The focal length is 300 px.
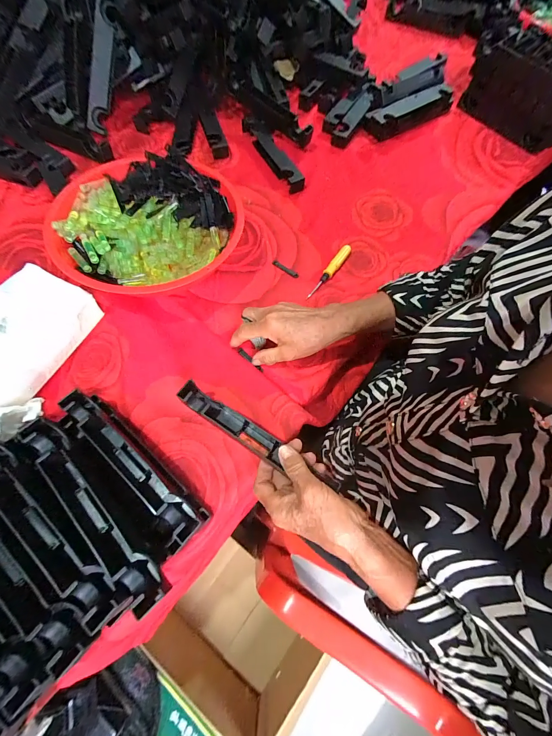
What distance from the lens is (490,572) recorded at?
176 mm

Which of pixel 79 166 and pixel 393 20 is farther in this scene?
pixel 393 20

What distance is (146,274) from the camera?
0.428 metres

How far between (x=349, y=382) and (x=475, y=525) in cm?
29.9

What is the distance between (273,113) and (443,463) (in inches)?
26.31

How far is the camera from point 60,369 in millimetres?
387

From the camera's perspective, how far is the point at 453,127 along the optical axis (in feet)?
2.116

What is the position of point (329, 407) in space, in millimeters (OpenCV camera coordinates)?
(81, 59, 457)

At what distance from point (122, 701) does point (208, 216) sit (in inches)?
34.75

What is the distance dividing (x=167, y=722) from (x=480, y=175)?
1206mm

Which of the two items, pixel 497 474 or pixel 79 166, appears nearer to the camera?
pixel 497 474

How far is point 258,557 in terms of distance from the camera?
2.015ft

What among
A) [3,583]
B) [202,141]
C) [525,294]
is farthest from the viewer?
[202,141]

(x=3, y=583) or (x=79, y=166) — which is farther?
(x=79, y=166)

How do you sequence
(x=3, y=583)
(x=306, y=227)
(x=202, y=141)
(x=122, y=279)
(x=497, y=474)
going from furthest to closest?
(x=202, y=141), (x=306, y=227), (x=122, y=279), (x=3, y=583), (x=497, y=474)

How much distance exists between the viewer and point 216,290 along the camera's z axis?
44.5 centimetres

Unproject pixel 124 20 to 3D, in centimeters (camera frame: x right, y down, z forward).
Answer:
(-25.7, -59.0, 51.7)

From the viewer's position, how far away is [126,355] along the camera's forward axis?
0.393 meters

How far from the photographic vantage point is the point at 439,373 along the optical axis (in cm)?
24.3

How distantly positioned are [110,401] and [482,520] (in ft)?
1.271

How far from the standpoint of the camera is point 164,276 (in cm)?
42.2

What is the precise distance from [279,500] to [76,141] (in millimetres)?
681

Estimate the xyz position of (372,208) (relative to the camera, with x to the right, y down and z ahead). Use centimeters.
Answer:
(17.2, -28.5, 54.3)
